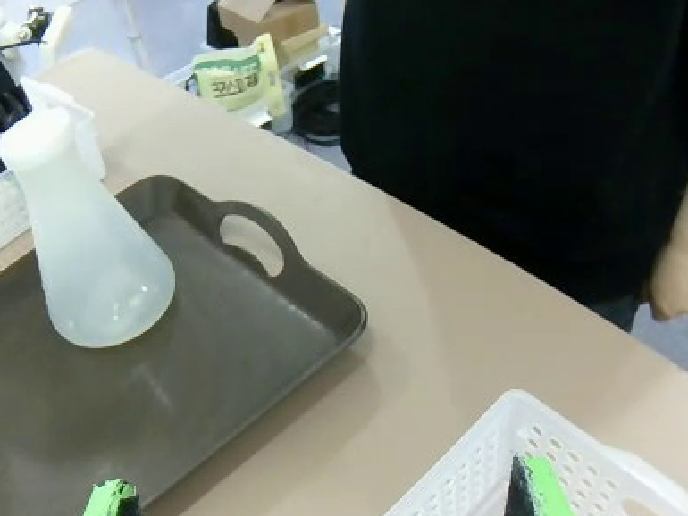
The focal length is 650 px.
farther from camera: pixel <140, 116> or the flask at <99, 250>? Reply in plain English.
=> pixel <140, 116>
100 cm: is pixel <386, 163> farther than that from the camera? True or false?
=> false
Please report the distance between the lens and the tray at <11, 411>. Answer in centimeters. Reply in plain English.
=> Close to 43.1 cm.
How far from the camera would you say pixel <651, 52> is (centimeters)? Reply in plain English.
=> About 41.4 cm from the camera.
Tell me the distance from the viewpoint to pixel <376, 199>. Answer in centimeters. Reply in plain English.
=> 56.3 cm or so.
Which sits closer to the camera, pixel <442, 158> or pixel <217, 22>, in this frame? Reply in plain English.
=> Looks like pixel <442, 158>.
